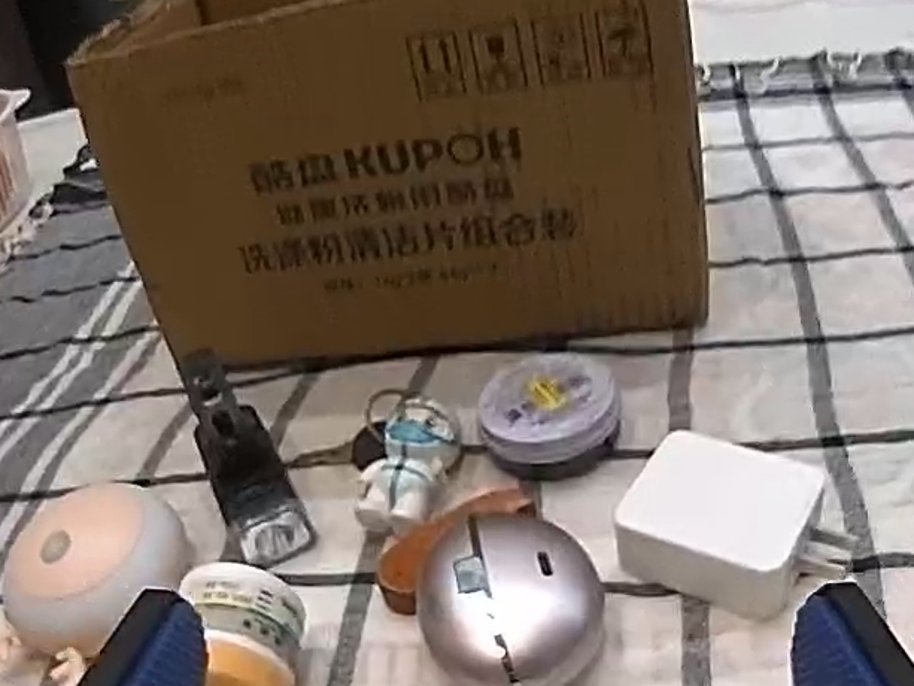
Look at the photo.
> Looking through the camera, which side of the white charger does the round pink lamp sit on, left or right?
left
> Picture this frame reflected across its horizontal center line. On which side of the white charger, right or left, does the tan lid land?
left
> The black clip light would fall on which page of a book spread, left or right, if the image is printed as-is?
left
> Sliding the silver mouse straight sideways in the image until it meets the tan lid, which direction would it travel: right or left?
left
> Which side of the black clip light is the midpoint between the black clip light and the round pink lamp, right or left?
left
